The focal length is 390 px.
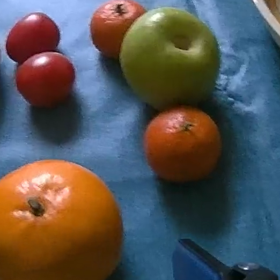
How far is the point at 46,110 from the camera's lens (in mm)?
225

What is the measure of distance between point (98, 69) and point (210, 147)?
0.093 meters

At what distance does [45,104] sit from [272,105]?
12.7 cm

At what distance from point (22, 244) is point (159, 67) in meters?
0.101

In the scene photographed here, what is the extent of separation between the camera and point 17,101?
0.229 m

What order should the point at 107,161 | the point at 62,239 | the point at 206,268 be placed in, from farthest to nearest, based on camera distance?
the point at 107,161, the point at 62,239, the point at 206,268

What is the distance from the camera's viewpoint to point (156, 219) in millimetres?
189

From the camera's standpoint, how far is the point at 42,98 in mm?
214

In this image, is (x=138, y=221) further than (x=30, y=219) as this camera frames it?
Yes

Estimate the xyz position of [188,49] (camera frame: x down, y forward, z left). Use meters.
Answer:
(-0.044, 0.191, -0.024)

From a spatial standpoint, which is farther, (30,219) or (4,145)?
(4,145)

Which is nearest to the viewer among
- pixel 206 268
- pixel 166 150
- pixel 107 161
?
pixel 206 268

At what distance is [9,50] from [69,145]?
7.4cm

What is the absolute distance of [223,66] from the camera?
0.233m

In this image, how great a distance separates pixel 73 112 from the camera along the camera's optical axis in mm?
223

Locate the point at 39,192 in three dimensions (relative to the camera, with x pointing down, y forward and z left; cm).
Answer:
(1.9, 14.5, 3.7)

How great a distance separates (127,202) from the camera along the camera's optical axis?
19.5cm

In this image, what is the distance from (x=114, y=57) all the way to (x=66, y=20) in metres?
0.056

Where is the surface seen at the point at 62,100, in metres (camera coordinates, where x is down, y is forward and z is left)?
(-0.023, 0.221, 0.043)

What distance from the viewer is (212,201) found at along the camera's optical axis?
19.2 cm

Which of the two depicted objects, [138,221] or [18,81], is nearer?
[138,221]

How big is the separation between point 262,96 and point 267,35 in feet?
0.162

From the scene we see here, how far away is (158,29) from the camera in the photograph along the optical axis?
18.8cm
